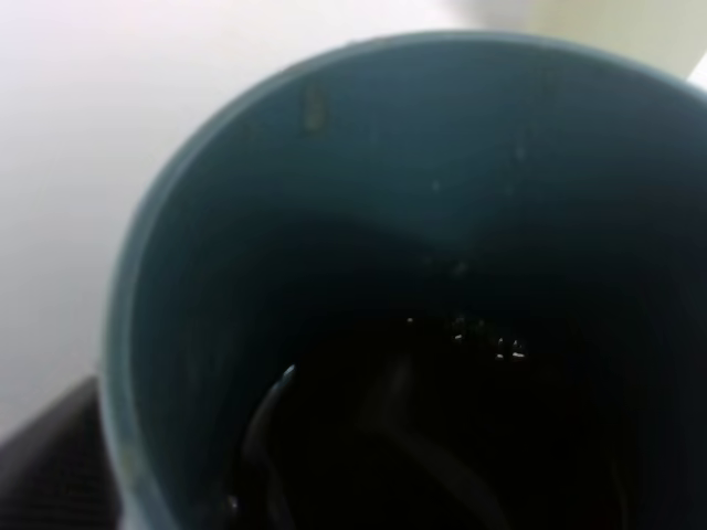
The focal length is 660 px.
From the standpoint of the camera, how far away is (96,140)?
0.17 meters

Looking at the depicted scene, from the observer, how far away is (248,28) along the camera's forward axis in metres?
0.21

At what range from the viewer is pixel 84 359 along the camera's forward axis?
0.442 ft

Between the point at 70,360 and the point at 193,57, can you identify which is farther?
the point at 193,57

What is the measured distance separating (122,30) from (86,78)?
0.02 m

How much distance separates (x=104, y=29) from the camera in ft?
0.65

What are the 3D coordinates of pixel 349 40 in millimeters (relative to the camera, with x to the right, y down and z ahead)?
(0, -72, 211)

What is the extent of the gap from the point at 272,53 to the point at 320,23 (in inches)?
0.90

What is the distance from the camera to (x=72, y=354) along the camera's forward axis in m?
0.14

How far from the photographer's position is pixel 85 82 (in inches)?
7.22

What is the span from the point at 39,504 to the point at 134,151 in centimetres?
10.5

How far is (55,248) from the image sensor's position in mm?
149

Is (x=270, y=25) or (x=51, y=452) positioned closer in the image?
(x=51, y=452)

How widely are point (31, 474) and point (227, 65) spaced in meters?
0.14

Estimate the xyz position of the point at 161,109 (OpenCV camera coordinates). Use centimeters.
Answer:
(-5.1, -4.3, 18.1)

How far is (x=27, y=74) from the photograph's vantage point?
183 mm

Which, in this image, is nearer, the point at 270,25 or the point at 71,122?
the point at 71,122
